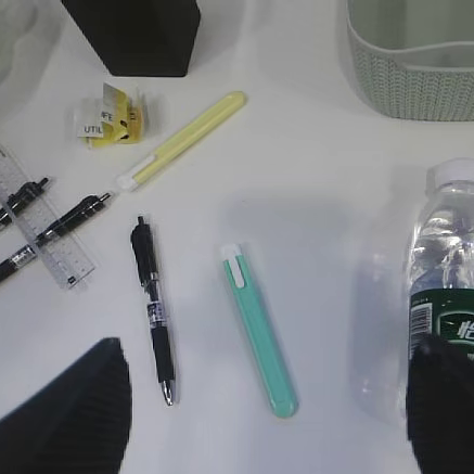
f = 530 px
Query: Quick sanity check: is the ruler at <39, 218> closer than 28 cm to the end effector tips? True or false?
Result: False
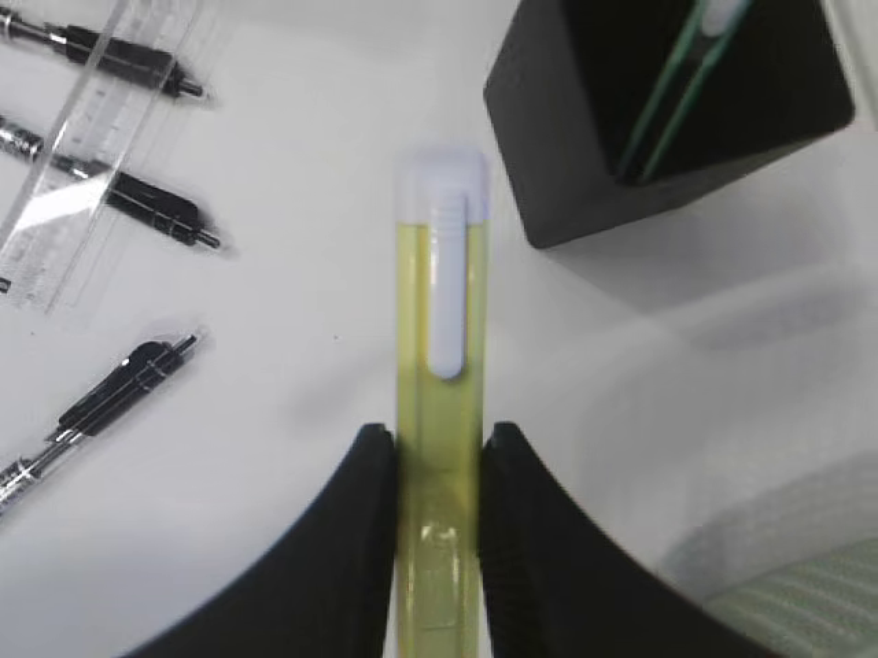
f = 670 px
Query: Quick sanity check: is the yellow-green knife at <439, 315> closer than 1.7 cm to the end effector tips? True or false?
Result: False
